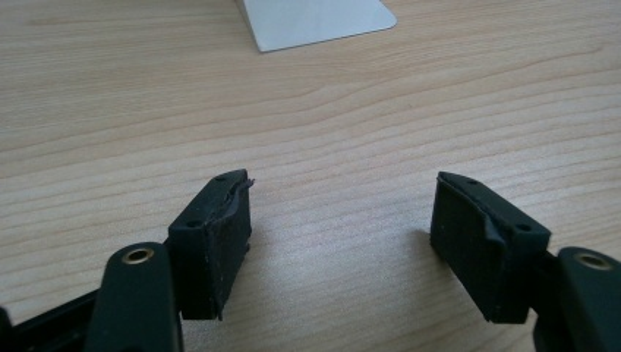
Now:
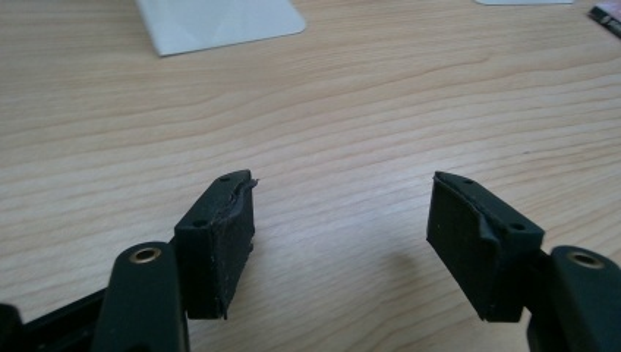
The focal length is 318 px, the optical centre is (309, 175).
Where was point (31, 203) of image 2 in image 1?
[163, 183]
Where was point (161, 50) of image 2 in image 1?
[261, 47]
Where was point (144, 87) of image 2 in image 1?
[249, 81]
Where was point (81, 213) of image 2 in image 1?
hidden
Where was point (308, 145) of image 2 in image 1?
[412, 137]
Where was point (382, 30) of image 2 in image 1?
[477, 23]
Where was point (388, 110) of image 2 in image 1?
[492, 104]
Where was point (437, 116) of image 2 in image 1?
[547, 110]
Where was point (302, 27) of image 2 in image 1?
[393, 22]
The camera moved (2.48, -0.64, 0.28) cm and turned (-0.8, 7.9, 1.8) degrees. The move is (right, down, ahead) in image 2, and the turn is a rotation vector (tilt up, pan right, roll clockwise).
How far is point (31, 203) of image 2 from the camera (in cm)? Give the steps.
In image 1: (163, 183)
Lens distortion: small
With the camera's turn undone = (163, 183) rotated by (0.8, -7.9, -1.8) degrees = (106, 185)
Shift in x = 106 - 31 = 75 px
Pixels from centre = 106 - 309 = -203 px
Depth = (focal length × move right - pixels from centre × move ahead) / shift = (318 × 2.48 - (-203) × 0.28) / 75 = (788.64 - (-56.84)) / 75 = 845.48 / 75 = 11.3 cm
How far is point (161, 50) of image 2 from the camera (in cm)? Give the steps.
In image 1: (261, 47)
Lens distortion: small
With the camera's turn undone = (261, 47) rotated by (0.8, -7.9, -1.8) degrees = (210, 40)
Shift in x = 210 - 161 = 49 px
Pixels from centre = 210 - 309 = -99 px
Depth = (focal length × move right - pixels from centre × move ahead) / shift = (318 × 2.48 - (-99) × 0.28) / 49 = (788.64 - (-27.72)) / 49 = 816.36 / 49 = 16.7 cm
